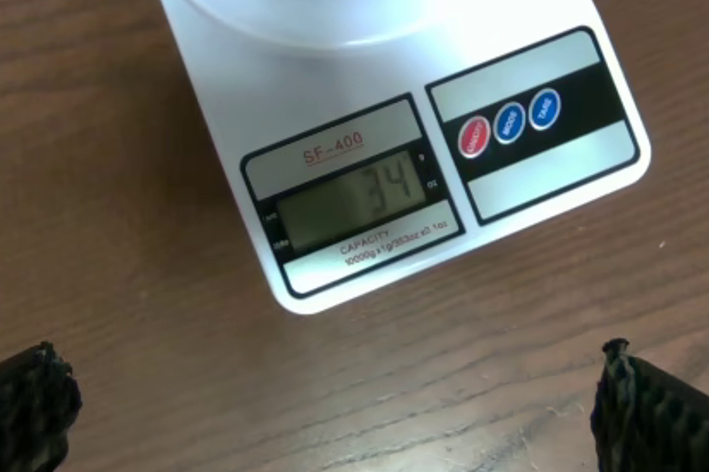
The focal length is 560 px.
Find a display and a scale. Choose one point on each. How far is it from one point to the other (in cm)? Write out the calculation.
Display: at (356, 199), depth ≈ 20.4 cm
Scale: at (421, 112), depth ≈ 20.6 cm
Offset across the image ≈ 4.0 cm
Depth offset = 20.6 - 20.4 = 0.2 cm
Distance = sqrt(offset across the image^2 + depth offset^2) = sqrt(4.0^2 + 0.2^2) = 4.0 cm
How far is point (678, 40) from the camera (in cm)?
23.3
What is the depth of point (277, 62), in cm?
20.3
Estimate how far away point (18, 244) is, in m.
0.215
